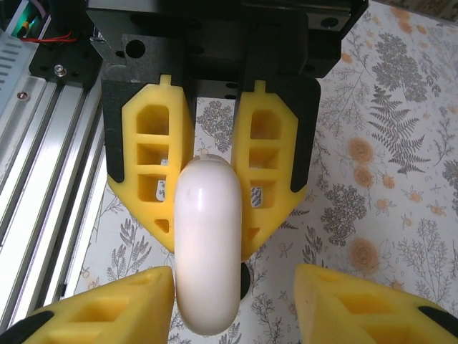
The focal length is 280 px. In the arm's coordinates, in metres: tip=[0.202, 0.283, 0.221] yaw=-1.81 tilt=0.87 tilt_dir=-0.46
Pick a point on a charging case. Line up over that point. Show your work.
Charging case: at (207, 250)
Spot straight below the gripper: (234, 278)
Gap right in the picture ≈ -0.011 m
Gap up in the picture ≈ 0.008 m
Picture right, in the arm's axes = (cos(yaw), sin(yaw)) = (cos(-1.81), sin(-1.81)) = (-0.237, -0.972)
Picture up, in the arm's axes = (-sin(yaw), cos(yaw)) = (0.972, -0.237)
Move = gap right · picture right + gap up · picture up = -0.011 · (-0.237, -0.972) + 0.008 · (0.972, -0.237) = (0.010, 0.009) m
Target = tip + move = (0.202, 0.283) + (0.010, 0.009) = (0.212, 0.292) m
Distance to move = √(0.010² + 0.009²) = 0.013 m
Lined up to begin with (within 0.02 m)? 0.013 < 0.02, so yes
